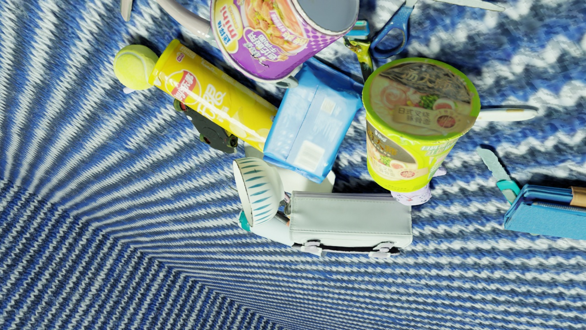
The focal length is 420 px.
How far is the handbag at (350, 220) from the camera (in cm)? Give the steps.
Opposite edges: (289, 223), (412, 226)
Real size across the view ~ 21.2 cm
Size in the image = sqrt((412 - 289)**2 + (226 - 223)**2) = 123 px
Distance from the camera = focal length * real size / size in the image = 420 * 21.2 / 123 = 72.4 cm
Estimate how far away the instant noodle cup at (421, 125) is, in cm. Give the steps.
Opposite edges: (415, 57), (415, 191)
Real size across the view ~ 14.5 cm
Size in the image = 191 - 57 = 134 px
Distance from the camera = focal length * real size / size in the image = 420 * 14.5 / 134 = 45.4 cm
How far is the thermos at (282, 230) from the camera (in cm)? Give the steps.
Opposite edges: (238, 219), (326, 252)
Real size across the view ~ 21.8 cm
Size in the image = sqrt((326 - 238)**2 + (252 - 219)**2) = 94 px
Distance from the camera = focal length * real size / size in the image = 420 * 21.8 / 94 = 97.4 cm
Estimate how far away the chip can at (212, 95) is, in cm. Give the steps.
Opposite edges: (159, 58), (269, 130)
Real size across the view ~ 18.8 cm
Size in the image = sqrt((269 - 159)**2 + (130 - 58)**2) = 131 px
Distance from the camera = focal length * real size / size in the image = 420 * 18.8 / 131 = 60.3 cm
